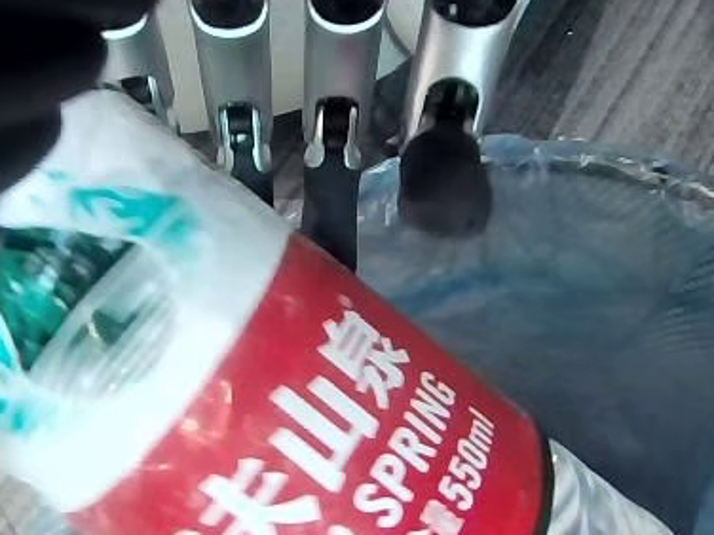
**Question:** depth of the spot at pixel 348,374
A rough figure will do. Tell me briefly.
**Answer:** The depth at the spot at pixel 348,374 is 70 mm.

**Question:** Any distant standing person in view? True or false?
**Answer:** false

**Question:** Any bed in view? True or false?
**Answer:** false

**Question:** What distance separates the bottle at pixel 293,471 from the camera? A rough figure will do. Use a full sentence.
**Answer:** Looking through the camera, the bottle at pixel 293,471 is about 64 mm away.

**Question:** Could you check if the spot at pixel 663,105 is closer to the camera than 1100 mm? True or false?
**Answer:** true

